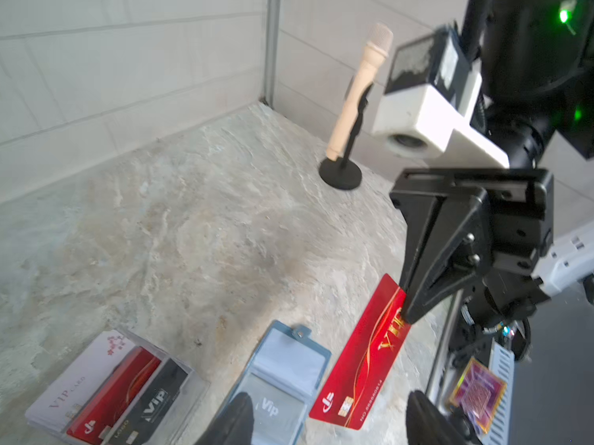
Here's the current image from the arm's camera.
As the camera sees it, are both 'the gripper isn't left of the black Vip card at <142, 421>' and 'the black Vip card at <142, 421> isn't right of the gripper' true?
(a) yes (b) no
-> (a)
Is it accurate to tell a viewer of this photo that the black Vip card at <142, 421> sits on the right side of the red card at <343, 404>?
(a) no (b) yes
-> (a)
